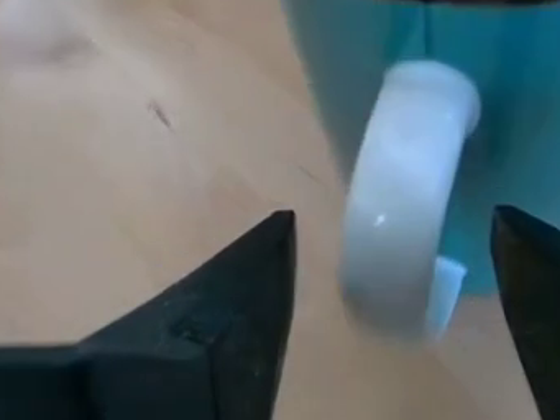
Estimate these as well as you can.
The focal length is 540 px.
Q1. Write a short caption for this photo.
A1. Gripper near a teal object's white handle

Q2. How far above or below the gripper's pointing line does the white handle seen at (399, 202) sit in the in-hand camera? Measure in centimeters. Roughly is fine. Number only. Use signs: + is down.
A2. -2

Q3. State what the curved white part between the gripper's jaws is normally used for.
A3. It looks like a handle, which is normally used for holding or lifting the object it's attached to.

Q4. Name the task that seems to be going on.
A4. Grasping a white handle

